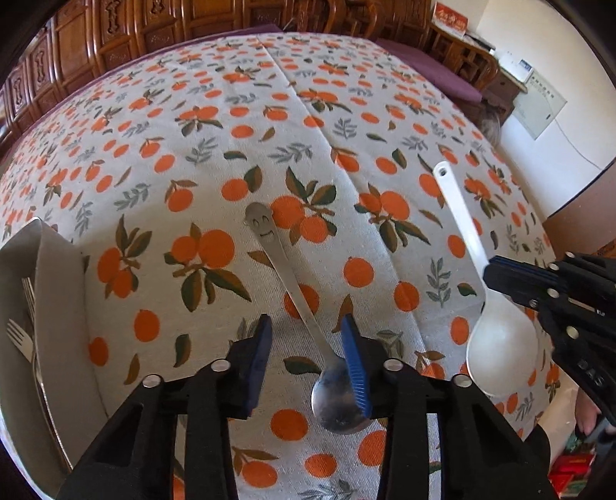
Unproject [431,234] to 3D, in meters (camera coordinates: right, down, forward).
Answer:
(0.099, -0.022, 0.171)

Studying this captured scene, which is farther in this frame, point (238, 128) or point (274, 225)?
point (238, 128)

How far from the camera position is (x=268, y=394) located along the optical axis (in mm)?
117

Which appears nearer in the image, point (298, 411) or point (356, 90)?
point (298, 411)

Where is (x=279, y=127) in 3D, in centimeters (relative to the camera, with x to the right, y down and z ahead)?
(-2.7, -12.5, 19.5)

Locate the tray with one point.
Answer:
[57,307]

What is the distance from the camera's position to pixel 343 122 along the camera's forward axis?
210mm

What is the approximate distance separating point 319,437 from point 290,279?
0.324ft

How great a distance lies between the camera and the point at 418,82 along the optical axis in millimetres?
305

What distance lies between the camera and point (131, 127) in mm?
183

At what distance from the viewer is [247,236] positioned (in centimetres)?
15.1

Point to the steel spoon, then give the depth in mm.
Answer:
[303, 307], 138 mm

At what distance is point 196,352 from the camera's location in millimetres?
120

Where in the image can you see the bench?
(431, 69)

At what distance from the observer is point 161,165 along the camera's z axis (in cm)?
16.5

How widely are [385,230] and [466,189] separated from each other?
129mm

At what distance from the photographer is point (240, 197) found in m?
0.161

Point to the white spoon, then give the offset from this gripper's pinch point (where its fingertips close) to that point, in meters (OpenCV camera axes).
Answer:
(502, 346), offset (0.132, 0.022, -0.018)

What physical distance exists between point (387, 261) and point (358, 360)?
0.089 metres

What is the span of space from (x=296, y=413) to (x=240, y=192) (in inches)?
5.94

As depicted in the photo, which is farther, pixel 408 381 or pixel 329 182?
pixel 329 182
